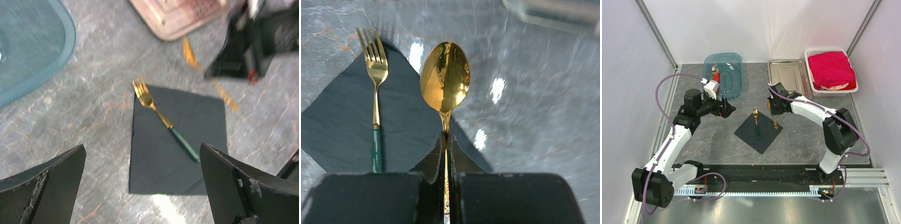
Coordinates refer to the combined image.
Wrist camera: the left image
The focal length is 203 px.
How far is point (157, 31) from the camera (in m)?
0.413
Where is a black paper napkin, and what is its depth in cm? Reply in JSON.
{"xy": [177, 149], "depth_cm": 36.9}
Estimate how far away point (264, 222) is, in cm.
7.0
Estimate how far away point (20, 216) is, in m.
0.073
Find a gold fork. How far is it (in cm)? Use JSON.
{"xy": [164, 120], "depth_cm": 37.2}
